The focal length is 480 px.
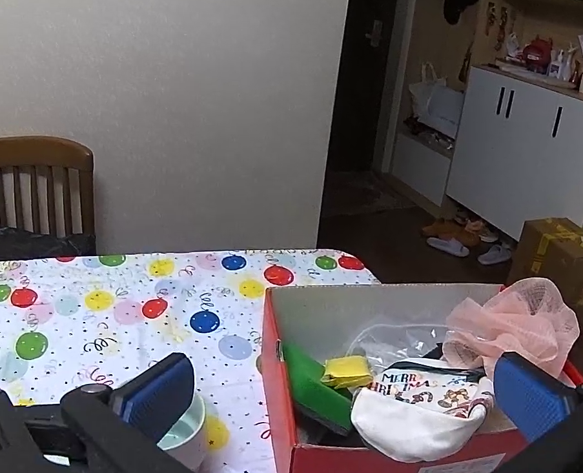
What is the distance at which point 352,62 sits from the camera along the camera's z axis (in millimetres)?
3096

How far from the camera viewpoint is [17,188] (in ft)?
3.988

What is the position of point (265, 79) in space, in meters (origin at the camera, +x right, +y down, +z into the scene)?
(-0.084, -0.458, 1.366)

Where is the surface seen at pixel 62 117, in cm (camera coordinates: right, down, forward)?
(-63.7, -32.4, 120.1)

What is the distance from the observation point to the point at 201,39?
1248mm

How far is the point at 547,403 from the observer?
0.094 meters

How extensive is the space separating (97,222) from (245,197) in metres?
0.465

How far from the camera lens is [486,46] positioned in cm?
245.6

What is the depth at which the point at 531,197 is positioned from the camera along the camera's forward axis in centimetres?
217.9

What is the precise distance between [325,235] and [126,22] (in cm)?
164.7

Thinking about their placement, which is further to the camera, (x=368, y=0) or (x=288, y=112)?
(x=368, y=0)

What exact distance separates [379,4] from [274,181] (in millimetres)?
2094

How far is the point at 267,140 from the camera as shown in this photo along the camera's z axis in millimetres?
1455

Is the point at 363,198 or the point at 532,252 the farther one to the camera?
the point at 363,198

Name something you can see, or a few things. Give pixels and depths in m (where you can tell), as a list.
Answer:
- red cardboard box (350, 464): 0.321 m
- clear plastic bag (401, 339)
- pink mesh bath puff (518, 322)
- folded yellow cloth (347, 371): 0.409 m
- white Christmas-print pouch (414, 413): 0.296 m

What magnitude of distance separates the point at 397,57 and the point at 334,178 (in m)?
0.944

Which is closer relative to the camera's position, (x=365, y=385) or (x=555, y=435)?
(x=555, y=435)

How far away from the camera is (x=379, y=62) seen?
3162 mm
